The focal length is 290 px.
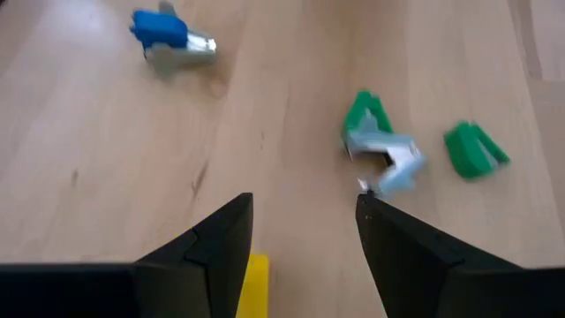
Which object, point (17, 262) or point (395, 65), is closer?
point (17, 262)

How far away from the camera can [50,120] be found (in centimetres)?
21.5

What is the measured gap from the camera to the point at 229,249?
7.5 cm

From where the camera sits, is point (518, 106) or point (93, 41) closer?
point (518, 106)

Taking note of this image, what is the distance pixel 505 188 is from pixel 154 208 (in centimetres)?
23.6

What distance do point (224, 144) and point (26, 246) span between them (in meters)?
0.139

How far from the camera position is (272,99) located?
0.221 meters

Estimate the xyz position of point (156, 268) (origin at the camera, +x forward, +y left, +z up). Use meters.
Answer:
(0.041, 0.018, -0.016)

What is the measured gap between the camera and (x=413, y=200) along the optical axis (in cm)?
19.0

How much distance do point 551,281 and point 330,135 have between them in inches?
6.85

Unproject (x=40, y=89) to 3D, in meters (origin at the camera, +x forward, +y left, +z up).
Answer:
(0.226, 0.192, 0.055)

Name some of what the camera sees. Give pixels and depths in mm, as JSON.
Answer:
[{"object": "small yellow stapler", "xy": [256, 284], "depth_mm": 151}, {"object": "small green stapler", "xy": [475, 147], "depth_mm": 187}, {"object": "blue staple remover", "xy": [168, 33], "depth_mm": 205}]

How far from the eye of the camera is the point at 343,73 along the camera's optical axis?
23.0cm

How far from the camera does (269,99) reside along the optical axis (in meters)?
0.221

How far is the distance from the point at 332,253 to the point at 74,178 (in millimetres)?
181

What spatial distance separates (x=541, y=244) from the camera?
0.584 feet

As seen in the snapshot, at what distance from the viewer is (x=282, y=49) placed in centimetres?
24.0

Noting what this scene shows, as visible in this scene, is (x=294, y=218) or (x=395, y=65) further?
(x=395, y=65)
